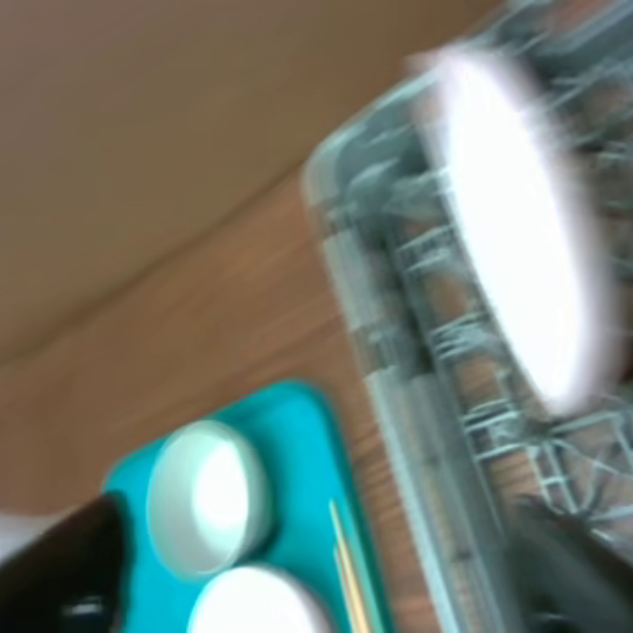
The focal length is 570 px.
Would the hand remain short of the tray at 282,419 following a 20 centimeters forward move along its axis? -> Yes.
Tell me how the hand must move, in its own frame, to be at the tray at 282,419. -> Left: 0.033 meters, down: 0.213 meters, forward: 0.335 meters.
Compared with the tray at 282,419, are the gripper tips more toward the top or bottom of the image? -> Bottom.
